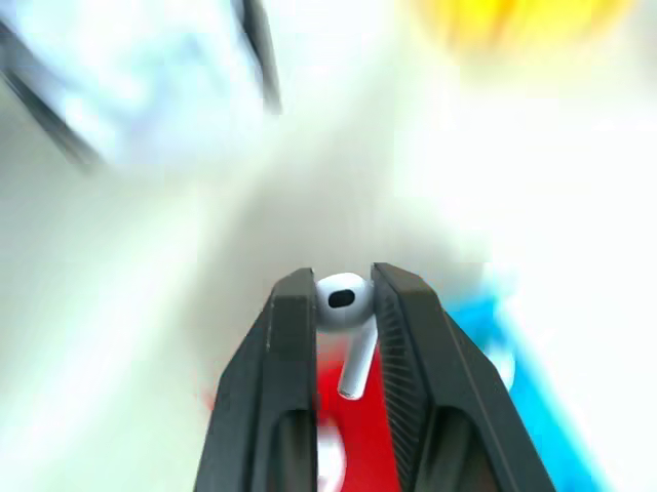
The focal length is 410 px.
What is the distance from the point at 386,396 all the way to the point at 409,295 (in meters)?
0.022

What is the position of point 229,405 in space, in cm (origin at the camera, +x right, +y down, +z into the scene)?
(-1.5, 2.5, 6.3)

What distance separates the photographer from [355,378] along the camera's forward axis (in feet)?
0.353

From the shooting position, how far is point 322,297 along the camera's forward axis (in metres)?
0.093

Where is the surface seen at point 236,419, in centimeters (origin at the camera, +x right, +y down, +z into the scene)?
(-1.3, 2.6, 6.0)

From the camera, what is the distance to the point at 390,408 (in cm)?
7.9

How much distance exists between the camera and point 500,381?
0.063m

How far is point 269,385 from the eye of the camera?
0.061 meters

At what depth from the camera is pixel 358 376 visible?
0.108 meters

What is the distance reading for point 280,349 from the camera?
0.066 m

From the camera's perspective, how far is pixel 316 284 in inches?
3.68

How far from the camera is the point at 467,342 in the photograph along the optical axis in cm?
6.9

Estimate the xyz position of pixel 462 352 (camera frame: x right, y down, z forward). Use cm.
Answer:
(2.3, 1.8, 6.6)

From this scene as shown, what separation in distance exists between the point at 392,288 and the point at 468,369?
2.2 cm
